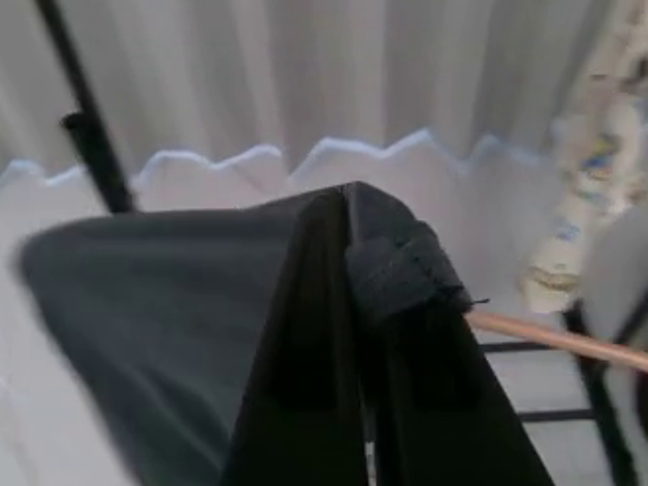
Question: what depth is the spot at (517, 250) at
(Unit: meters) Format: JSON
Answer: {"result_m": 1.40}

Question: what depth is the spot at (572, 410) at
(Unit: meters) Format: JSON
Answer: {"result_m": 1.19}

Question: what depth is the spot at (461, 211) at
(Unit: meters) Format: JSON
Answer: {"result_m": 1.47}

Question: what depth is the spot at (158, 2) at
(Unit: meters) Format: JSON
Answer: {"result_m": 1.22}

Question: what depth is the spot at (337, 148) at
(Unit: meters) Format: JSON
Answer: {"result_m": 1.58}

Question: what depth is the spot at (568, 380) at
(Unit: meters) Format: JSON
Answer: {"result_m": 1.23}

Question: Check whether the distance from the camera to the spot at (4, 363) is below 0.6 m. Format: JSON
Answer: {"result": false}

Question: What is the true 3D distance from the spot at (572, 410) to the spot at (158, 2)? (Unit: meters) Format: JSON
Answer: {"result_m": 1.10}

